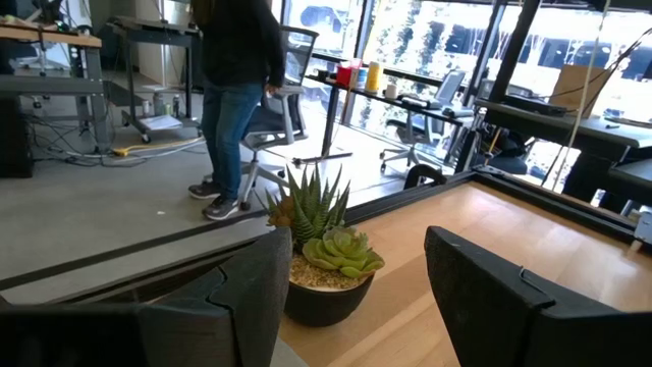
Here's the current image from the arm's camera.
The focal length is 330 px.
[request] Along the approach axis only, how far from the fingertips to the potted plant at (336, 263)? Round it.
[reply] 16 cm
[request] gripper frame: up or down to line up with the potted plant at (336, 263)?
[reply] down
